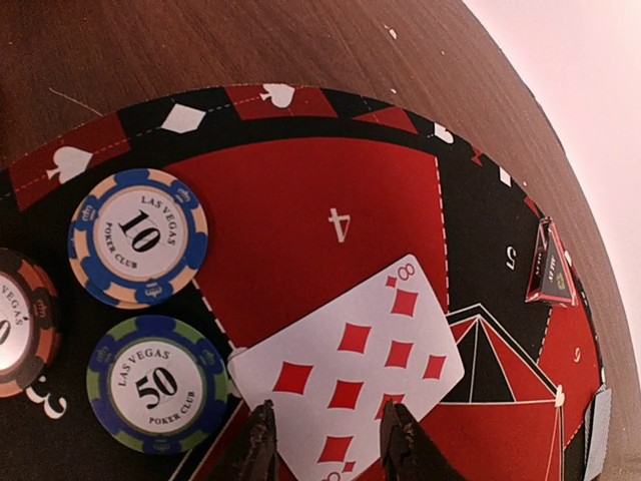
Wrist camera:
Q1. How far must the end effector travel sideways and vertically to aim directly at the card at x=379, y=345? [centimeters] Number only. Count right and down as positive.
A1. (1.8, -0.2)

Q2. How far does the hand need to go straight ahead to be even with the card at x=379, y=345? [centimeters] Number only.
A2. 3.2

